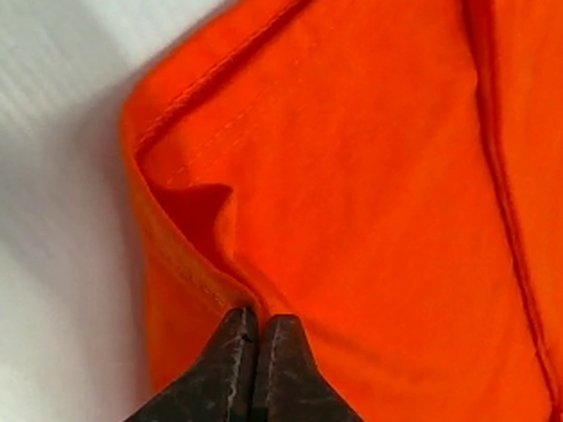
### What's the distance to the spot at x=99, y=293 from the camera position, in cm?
18.3 centimeters

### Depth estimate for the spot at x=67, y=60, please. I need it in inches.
6.1 inches

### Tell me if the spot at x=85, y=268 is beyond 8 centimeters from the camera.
yes

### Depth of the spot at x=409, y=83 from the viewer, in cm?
23.2 centimeters

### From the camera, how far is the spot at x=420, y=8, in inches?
8.8 inches

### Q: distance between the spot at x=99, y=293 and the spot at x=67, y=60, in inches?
2.4 inches

